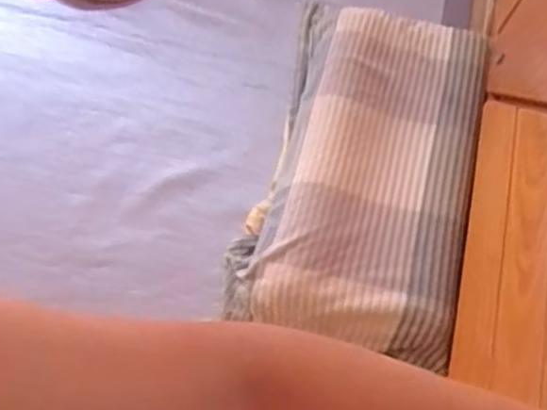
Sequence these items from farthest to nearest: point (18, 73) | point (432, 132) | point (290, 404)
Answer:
point (18, 73), point (432, 132), point (290, 404)

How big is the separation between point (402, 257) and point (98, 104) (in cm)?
58.6

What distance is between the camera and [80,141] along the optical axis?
112.0 centimetres

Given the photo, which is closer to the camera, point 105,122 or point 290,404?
point 290,404

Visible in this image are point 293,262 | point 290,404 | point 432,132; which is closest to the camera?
point 290,404

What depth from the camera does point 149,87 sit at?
1.198m

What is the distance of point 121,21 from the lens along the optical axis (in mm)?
1265

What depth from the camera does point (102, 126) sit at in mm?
1139

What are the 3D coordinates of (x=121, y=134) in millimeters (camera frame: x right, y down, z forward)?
(-258, -119, 1138)

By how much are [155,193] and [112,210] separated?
72 mm

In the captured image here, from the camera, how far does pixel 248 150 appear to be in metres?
1.113

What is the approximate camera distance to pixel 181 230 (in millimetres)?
1039

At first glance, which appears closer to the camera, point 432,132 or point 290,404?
point 290,404

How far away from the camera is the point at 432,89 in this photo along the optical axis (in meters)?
1.106

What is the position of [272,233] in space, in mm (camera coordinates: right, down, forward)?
(-4, 41, 981)

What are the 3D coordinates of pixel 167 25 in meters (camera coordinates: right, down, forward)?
(-0.198, -0.332, 1.258)

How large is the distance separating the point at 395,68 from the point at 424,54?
57mm

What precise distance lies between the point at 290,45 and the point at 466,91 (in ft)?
1.059

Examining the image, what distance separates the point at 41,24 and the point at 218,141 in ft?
1.345

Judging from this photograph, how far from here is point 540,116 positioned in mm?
911

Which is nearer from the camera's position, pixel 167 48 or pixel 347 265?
pixel 347 265

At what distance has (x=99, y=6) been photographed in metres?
1.285

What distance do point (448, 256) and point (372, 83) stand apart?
0.322 meters
